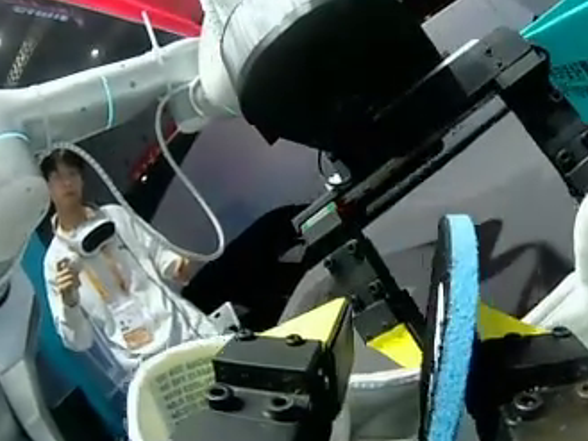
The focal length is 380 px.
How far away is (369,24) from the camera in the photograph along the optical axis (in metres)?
0.10

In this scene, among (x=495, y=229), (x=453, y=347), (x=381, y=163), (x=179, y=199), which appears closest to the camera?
(x=453, y=347)

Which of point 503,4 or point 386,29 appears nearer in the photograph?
point 386,29

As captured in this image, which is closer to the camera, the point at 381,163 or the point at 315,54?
the point at 315,54

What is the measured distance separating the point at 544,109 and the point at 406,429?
138mm

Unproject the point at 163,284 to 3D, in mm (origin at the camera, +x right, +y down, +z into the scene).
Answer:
(-471, 233, 1286)

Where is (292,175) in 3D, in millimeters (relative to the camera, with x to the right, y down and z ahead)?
(-15, -311, 2662)

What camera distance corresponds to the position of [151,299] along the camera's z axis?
123.6cm

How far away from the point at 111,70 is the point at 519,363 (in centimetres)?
63.9

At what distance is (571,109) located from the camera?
11.1cm

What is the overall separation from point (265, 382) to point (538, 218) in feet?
1.08

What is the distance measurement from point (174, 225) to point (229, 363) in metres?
3.23

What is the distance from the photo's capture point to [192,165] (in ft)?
9.61

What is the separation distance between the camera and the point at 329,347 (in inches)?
3.73

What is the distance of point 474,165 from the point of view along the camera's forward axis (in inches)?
24.45

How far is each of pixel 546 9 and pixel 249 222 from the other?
248.5 cm

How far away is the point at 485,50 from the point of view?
12.1 centimetres

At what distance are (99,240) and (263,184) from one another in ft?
5.30

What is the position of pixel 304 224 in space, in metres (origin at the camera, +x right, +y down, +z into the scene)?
(0.005, 0.002, 0.182)

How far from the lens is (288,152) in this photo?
2.63 metres

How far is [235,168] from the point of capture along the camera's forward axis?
2.81 meters

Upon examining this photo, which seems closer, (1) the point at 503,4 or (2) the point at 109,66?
(2) the point at 109,66

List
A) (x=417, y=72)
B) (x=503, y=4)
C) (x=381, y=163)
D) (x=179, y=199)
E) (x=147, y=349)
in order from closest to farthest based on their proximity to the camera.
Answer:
(x=417, y=72) → (x=381, y=163) → (x=147, y=349) → (x=503, y=4) → (x=179, y=199)
